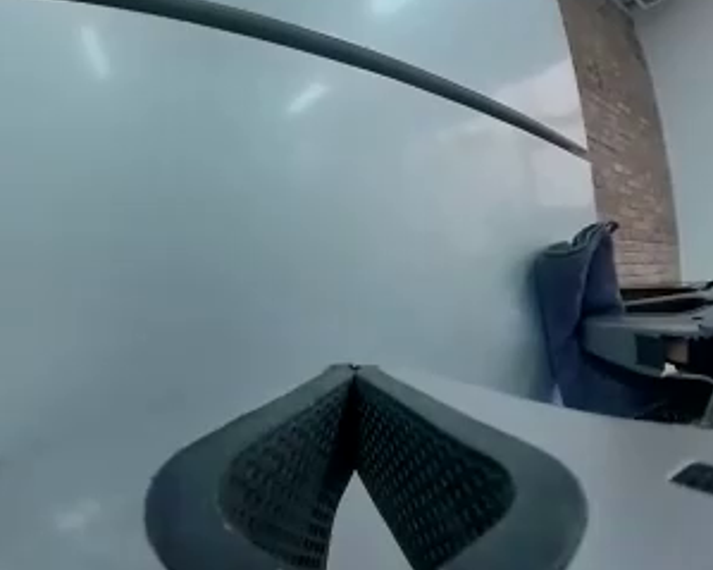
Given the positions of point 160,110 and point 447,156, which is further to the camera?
point 447,156

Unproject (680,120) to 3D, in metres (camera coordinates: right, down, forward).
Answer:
(2.331, -1.006, 1.886)

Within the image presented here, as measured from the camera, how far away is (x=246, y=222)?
0.145m

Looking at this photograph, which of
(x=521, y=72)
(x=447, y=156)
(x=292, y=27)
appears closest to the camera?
(x=292, y=27)

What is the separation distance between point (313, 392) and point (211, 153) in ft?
0.330

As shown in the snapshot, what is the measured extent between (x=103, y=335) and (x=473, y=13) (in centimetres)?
30.6

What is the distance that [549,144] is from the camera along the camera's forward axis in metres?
0.261

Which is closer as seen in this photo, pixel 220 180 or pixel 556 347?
pixel 220 180

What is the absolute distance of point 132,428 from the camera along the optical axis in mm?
130

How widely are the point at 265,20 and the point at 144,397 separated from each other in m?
0.174

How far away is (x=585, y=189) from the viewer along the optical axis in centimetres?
29.8

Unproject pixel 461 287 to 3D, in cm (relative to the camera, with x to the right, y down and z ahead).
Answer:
(6.1, 0.3, 20.9)

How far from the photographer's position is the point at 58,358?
0.115 m

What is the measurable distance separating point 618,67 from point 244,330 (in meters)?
2.603

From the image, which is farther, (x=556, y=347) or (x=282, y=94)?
(x=556, y=347)

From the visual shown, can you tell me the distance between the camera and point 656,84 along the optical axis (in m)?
1.966

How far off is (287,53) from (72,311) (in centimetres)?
14.4

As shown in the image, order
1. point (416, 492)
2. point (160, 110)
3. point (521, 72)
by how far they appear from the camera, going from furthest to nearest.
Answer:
1. point (521, 72)
2. point (160, 110)
3. point (416, 492)

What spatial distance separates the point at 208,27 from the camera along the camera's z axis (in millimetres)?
126

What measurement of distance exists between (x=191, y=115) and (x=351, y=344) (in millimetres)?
125

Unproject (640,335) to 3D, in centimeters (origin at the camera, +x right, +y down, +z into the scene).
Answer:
(17.0, 3.9, 19.4)

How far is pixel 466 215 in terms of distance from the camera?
20.9cm

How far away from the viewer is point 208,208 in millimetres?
137
